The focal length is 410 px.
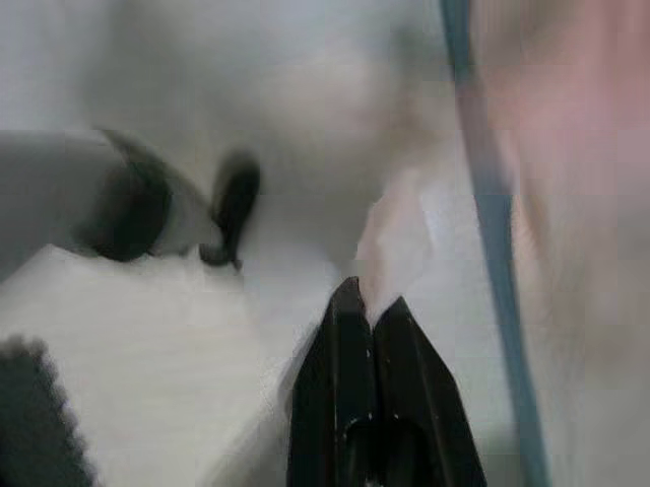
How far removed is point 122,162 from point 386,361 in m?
0.219

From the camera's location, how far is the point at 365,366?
0.071 meters

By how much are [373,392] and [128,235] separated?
0.262 meters

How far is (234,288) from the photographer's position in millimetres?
659

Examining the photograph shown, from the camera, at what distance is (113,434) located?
2.669 ft

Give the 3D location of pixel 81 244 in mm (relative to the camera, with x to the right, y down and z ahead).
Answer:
(-157, 4, 265)

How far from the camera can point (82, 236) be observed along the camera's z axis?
0.263m

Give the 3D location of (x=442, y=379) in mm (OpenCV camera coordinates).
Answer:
(20, 24, 71)

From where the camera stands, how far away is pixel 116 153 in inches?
9.14

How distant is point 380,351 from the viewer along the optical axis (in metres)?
0.074

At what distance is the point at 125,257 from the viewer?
289 millimetres

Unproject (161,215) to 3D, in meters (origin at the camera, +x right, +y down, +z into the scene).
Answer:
(-0.114, -0.015, 0.286)

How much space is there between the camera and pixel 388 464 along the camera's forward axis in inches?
2.61

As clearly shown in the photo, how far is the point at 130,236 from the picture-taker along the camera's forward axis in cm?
28.6
